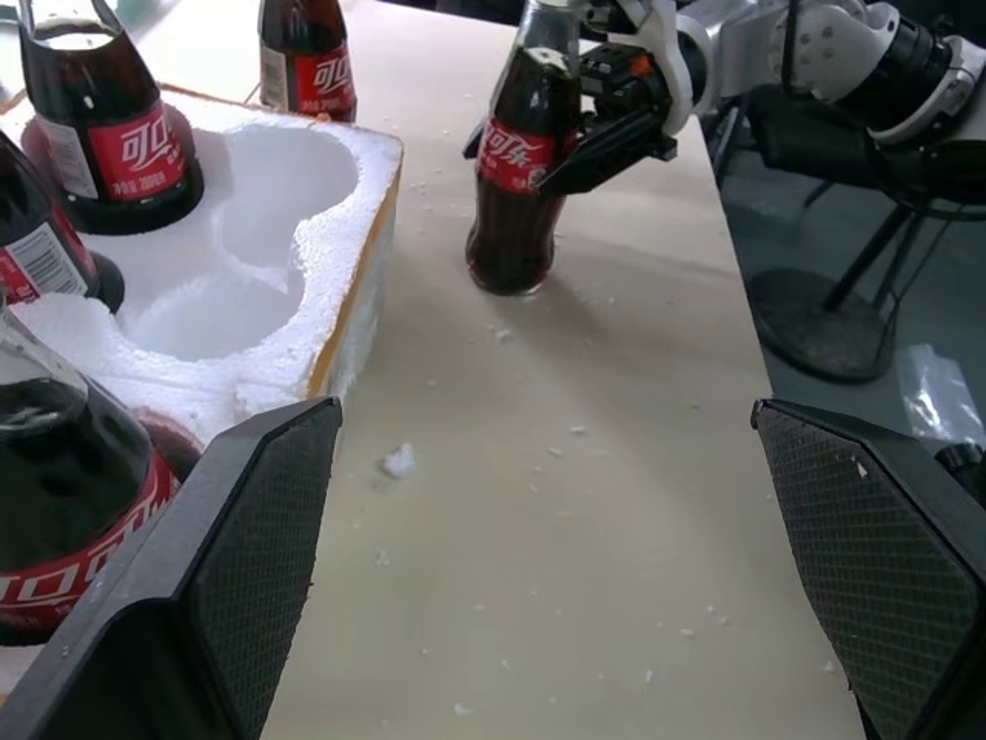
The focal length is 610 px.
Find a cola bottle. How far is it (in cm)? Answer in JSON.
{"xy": [529, 134], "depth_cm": 29.6}
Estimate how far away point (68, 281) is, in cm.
20.7
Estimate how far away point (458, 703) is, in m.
0.22
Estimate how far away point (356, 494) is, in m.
0.27
